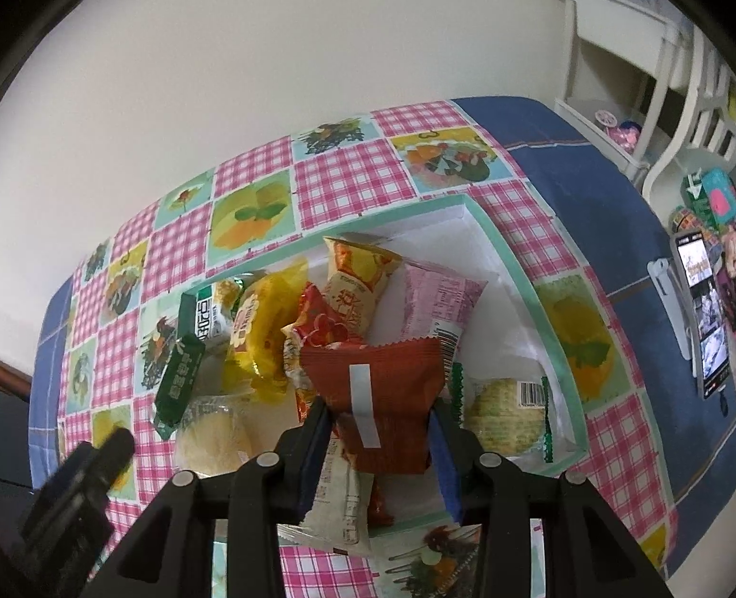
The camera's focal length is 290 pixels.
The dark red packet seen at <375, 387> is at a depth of 11.0 cm.
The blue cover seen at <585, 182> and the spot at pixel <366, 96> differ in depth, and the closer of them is the blue cover seen at <585, 182>.
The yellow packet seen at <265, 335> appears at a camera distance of 19.3 cm.
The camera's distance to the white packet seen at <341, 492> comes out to 14.4 cm.
